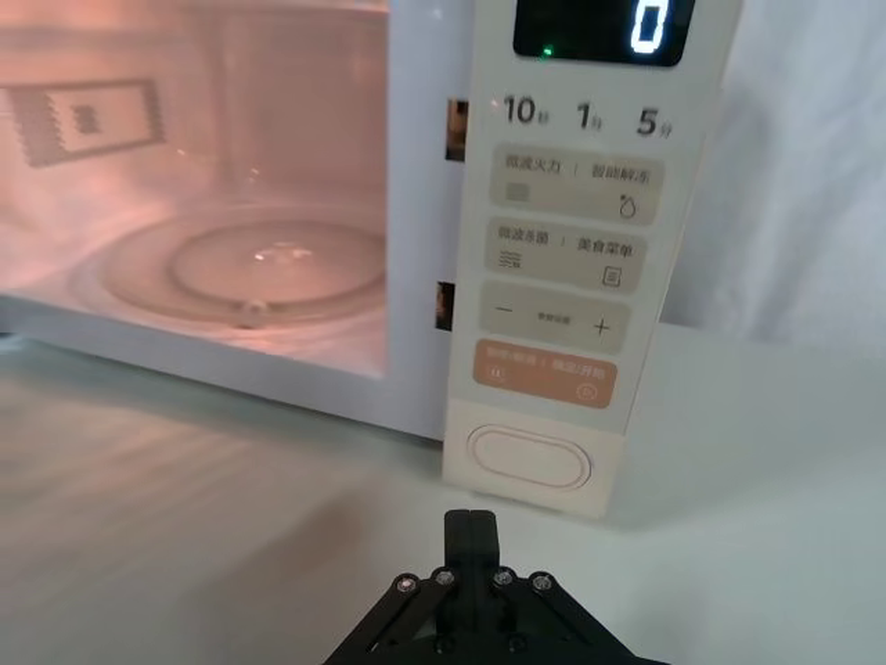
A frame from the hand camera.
[request] Measure how far the button at (529,457) and the orange key at (546,374) are from each other. Report lengths in metres. Answer in a sentence.
[reply] The Euclidean distance from the button at (529,457) to the orange key at (546,374) measures 0.047m.
[request] Looking at this picture, how long is the button at (529,457)? Report lengths in metres. Answer in a sentence.
[reply] The true length of the button at (529,457), not its pixel size, is 0.058m.
[request] How long does the orange key at (546,374) measure from end to end? Report lengths in metres. Answer in a sentence.
[reply] The length of the orange key at (546,374) is about 0.058m.
[request] What's the distance from my viewpoint to the button at (529,457)? Report lengths in metres. Answer in a sentence.
[reply] The button at (529,457) sits 0.254m from the camera.
